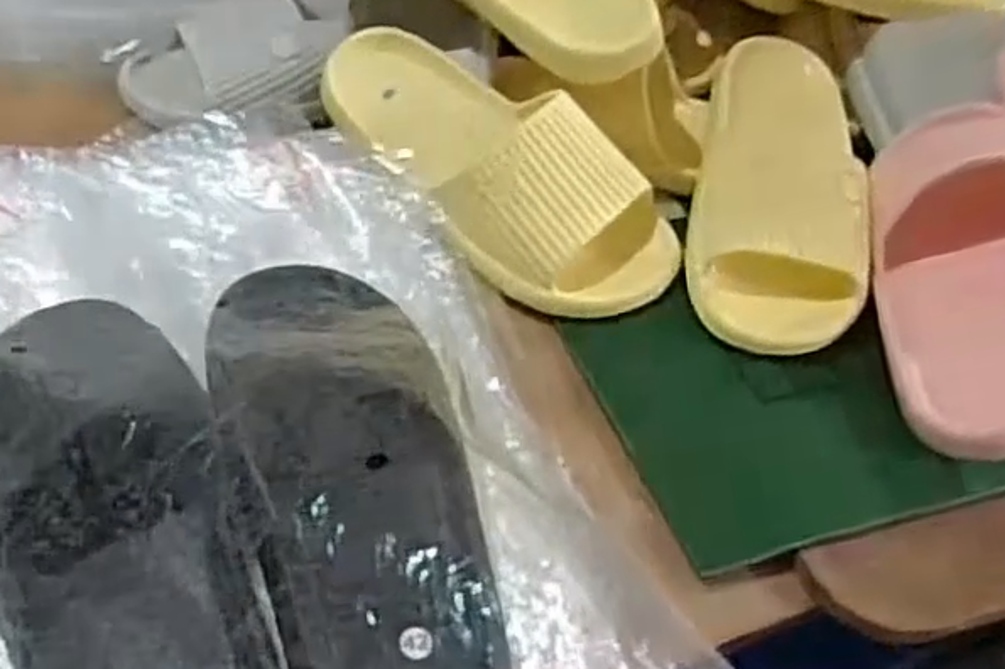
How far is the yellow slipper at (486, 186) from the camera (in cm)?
65.4
